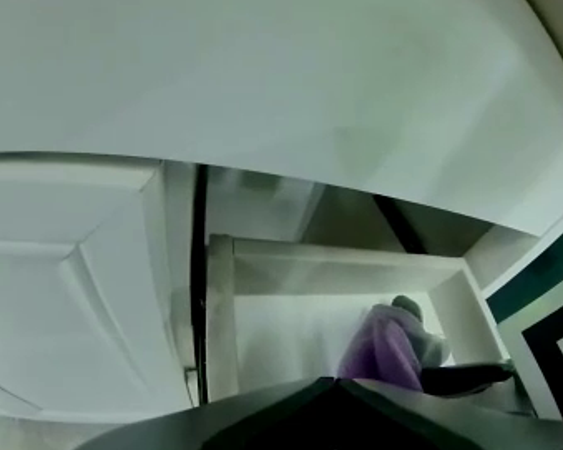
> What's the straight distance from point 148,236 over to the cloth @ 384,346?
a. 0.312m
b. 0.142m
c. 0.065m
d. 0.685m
b
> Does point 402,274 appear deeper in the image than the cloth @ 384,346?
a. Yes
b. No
a
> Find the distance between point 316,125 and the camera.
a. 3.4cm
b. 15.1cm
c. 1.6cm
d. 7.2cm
d
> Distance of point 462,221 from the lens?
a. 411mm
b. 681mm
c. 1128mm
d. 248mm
d
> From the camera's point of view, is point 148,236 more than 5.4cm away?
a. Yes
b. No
a
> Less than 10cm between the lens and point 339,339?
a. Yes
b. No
b
